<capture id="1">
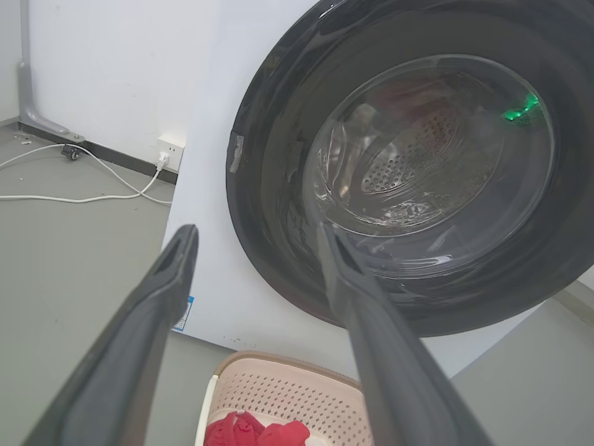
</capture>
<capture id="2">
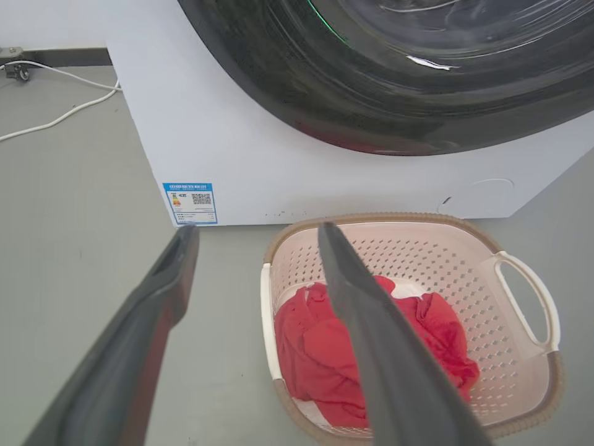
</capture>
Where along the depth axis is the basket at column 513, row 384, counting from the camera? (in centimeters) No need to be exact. Roughly 37 cm.
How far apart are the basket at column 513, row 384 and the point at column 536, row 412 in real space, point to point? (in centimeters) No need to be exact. Best guess: 6 cm.
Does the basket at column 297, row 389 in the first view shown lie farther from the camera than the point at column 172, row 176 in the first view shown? No
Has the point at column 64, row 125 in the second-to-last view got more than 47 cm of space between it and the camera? Yes
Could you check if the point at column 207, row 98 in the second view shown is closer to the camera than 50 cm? Yes
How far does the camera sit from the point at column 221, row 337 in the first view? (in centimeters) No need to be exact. Depth: 62 cm.
